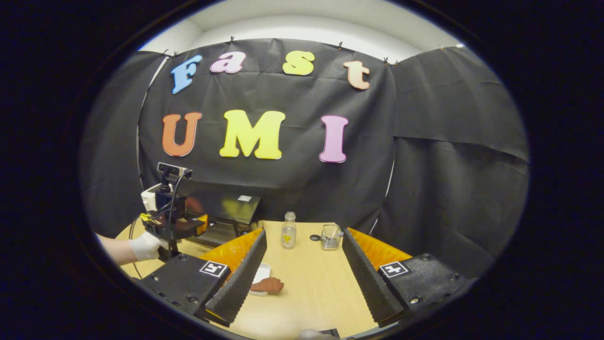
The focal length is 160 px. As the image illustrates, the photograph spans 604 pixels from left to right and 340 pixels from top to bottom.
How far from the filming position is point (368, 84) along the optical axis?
72.7 cm

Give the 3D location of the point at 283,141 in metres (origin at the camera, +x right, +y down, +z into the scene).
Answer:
(-0.100, -0.198, 0.786)

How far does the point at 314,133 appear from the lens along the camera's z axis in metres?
0.78

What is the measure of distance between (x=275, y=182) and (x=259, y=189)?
104 millimetres

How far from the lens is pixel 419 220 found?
0.60m

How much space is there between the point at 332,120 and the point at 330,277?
83.5cm

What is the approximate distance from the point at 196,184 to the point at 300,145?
68.2cm

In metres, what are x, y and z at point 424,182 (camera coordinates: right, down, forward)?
(0.656, 0.047, 0.599)

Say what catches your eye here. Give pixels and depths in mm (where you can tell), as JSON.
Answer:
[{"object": "small white rectangular tray", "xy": [261, 273], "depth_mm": 368}, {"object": "little wire basket", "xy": [331, 237]}, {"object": "light wooden tabletop", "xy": [311, 288]}, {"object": "black electric oven", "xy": [226, 212], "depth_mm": 465}, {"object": "small clear glass bottle", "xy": [288, 230]}]

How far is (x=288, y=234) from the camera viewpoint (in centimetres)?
54.1

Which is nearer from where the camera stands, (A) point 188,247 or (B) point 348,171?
(A) point 188,247

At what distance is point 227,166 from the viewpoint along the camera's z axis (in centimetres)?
77.5

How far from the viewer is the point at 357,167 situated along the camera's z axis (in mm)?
843

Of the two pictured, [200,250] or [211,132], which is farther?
[211,132]

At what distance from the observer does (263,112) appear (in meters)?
0.74

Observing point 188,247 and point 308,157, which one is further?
point 308,157

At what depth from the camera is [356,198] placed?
0.88m

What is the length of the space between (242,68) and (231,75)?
3.25 inches
